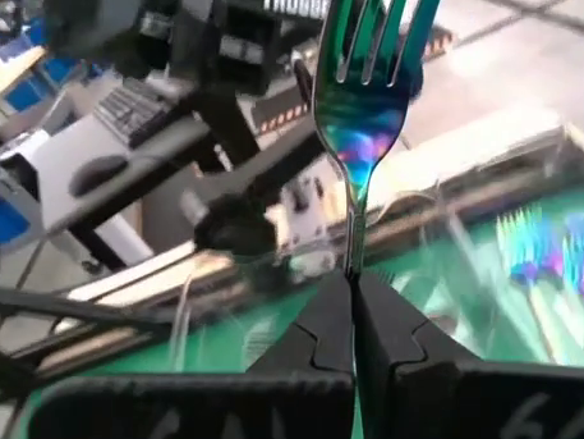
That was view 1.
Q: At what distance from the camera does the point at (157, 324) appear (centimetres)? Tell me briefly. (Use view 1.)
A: 49.8 cm.
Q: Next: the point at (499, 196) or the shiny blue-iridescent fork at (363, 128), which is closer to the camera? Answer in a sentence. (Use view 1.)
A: That would be the shiny blue-iridescent fork at (363, 128).
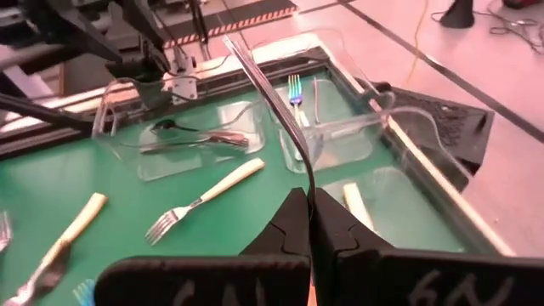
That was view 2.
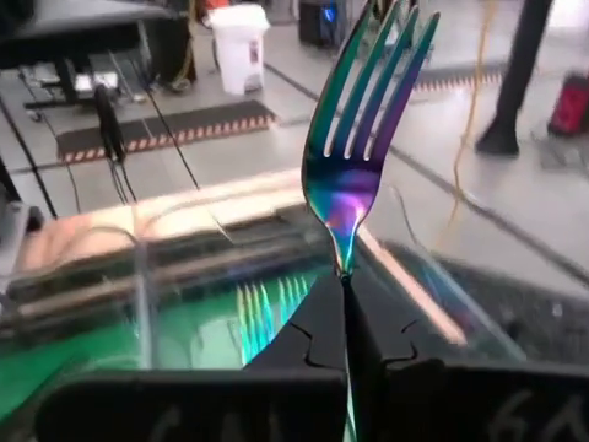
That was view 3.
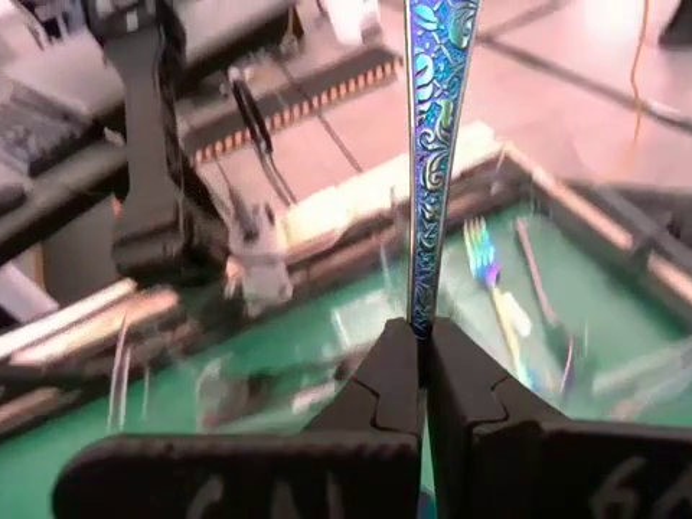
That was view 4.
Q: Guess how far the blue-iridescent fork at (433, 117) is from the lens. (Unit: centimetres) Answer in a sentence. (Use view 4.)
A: The camera is 7.8 cm from the blue-iridescent fork at (433, 117).
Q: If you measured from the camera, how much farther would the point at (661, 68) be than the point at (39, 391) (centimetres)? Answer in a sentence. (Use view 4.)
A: My estimate is 165.2 cm.
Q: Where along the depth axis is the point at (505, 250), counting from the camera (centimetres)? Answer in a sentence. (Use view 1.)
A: The camera is 40.7 cm from the point at (505, 250).
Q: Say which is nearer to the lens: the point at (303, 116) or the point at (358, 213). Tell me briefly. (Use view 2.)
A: Closer: the point at (358, 213)
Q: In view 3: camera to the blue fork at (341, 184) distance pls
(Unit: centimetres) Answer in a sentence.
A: I'd estimate 11.6 cm.
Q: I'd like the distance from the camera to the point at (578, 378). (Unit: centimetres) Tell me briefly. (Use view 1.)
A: Estimated at 3.3 cm.
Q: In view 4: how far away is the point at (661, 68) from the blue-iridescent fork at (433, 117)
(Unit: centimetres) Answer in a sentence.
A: It comes to 270.3 cm.
